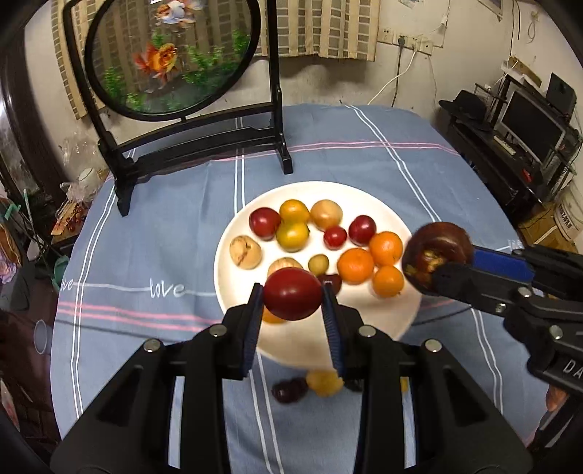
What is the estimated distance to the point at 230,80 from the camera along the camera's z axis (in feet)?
0.979

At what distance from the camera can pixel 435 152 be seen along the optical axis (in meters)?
0.414

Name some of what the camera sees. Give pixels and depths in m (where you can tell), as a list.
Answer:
- dark plum [290,390]: 0.183 m
- white plate [368,202]: 0.312 m
- mangosteen [435,257]: 0.094 m
- framed goldfish screen [171,55]
- red plum [292,292]: 0.109 m

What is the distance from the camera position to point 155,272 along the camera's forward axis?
273mm

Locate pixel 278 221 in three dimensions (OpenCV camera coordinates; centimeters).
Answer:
(-1.7, -1.2, 28.7)

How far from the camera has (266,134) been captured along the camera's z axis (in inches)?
15.84

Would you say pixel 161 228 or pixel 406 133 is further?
pixel 406 133

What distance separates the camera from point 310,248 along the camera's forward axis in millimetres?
296

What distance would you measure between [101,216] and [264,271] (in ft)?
1.208

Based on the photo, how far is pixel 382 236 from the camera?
0.255 metres

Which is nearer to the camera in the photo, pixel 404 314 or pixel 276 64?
pixel 404 314

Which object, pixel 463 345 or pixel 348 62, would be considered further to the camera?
pixel 348 62

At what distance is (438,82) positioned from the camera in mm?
831

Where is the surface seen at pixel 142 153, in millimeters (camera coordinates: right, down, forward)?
(-381, -200, 456)

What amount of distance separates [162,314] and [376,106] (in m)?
0.691

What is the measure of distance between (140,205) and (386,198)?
45.0cm

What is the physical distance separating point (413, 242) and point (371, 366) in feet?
0.225

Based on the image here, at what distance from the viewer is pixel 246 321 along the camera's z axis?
0.088 metres
